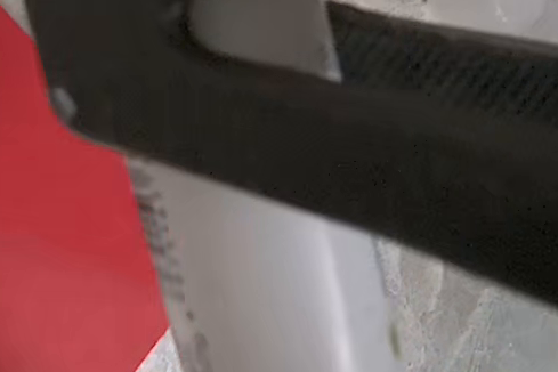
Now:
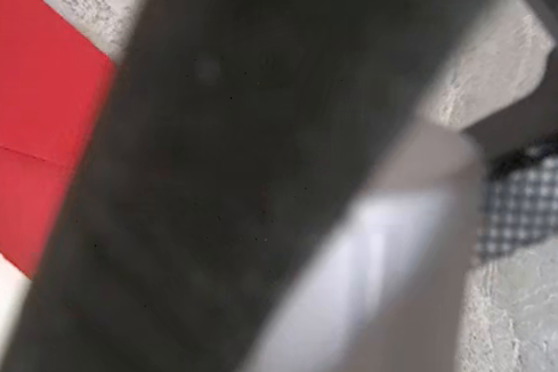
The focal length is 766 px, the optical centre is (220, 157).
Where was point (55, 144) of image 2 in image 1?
[37, 223]
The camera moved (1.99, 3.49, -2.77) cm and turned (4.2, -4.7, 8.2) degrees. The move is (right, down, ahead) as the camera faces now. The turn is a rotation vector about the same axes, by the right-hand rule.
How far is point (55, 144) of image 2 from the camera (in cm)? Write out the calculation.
Match in image 1: (37, 223)
Lens distortion: small
With the camera's turn undone = (37, 223) rotated by (-4.2, 4.7, -8.2) degrees = (116, 299)
Parallax in y = 299 - 144 = 155 px
Pixels from centre = 299 - 157 = 142 px
Depth = (focal length * move down - pixels from centre * move ahead) / parallax = (766 * 3.49 - 142 * (-2.77)) / 155 = (2673.34 - (-393.34)) / 155 = 3066.68 / 155 = 19.8 cm
